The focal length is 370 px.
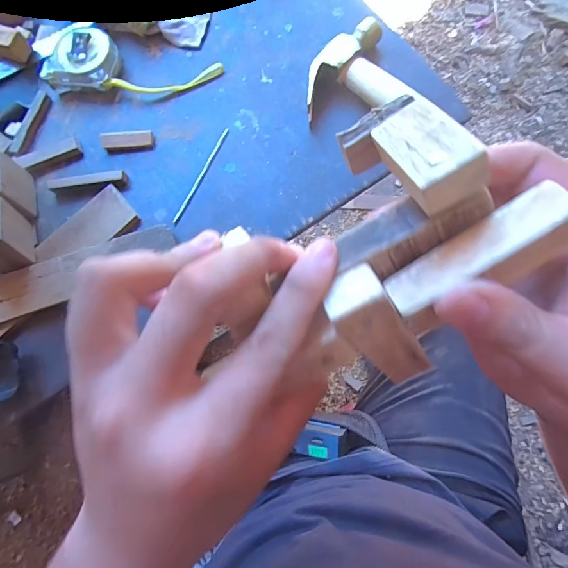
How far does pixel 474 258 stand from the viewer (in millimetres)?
129

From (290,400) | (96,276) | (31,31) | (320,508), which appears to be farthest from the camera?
(31,31)

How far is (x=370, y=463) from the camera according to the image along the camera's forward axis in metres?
0.410

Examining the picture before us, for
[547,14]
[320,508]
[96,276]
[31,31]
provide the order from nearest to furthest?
1. [96,276]
2. [320,508]
3. [31,31]
4. [547,14]

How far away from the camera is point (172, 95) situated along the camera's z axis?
0.399 metres

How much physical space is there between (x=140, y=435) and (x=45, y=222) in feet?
1.160

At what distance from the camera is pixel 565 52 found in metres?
1.253

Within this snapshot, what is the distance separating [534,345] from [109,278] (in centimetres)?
14.8

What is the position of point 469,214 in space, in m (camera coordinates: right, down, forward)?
(0.067, -0.025, 0.134)

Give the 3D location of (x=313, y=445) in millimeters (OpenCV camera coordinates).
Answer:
(36, 196, 448)

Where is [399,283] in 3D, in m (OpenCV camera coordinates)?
(0.044, 0.000, 0.141)

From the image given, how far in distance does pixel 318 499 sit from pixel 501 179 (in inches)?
11.88

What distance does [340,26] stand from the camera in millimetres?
406

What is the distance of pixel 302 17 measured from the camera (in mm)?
411

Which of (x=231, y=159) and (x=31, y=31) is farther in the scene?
(x=31, y=31)

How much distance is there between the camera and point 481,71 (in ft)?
4.082

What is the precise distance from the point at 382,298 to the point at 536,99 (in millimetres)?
1488

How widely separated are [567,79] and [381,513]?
1536 millimetres

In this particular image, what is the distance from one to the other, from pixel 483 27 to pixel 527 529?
150.4 cm

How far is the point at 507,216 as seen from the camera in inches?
5.13

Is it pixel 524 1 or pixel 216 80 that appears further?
pixel 524 1

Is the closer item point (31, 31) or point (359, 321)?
point (359, 321)

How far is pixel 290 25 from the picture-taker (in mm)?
409
